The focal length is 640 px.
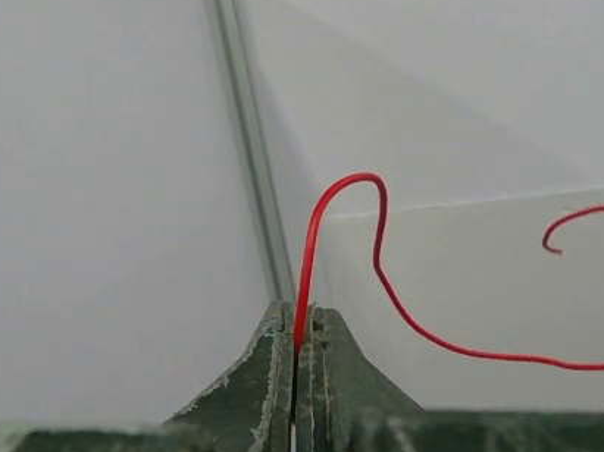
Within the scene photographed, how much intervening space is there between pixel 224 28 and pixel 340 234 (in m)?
0.318

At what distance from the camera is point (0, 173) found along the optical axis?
1.552 ft

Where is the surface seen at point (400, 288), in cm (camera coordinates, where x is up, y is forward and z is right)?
(-8.0, 80.8, 12.6)

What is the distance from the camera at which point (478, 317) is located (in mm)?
784

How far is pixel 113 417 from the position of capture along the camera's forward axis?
53.4 centimetres

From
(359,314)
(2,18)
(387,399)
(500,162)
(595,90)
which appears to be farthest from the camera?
(359,314)

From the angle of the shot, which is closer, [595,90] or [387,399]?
[387,399]

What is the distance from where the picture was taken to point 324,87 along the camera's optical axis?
2.709 feet

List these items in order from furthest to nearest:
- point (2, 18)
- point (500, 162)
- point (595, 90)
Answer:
point (500, 162), point (595, 90), point (2, 18)

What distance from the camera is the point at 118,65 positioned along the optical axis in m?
0.655

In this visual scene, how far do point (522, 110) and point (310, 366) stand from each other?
712mm

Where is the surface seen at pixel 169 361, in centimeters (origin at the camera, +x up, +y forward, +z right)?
(-13.6, 63.3, -13.1)

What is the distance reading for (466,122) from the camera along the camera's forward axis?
771 millimetres

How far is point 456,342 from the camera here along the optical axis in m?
0.801

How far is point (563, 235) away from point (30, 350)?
0.579 metres

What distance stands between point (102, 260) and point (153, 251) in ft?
0.280

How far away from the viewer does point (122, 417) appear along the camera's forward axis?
0.544 metres

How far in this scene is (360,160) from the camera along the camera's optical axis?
2.711ft

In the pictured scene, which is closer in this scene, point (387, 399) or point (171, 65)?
point (387, 399)

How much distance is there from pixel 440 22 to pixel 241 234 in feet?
1.209

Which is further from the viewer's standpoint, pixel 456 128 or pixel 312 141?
pixel 312 141

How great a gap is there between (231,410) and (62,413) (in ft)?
1.470

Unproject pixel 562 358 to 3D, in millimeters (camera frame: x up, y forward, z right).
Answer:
(-162, 761, 317)
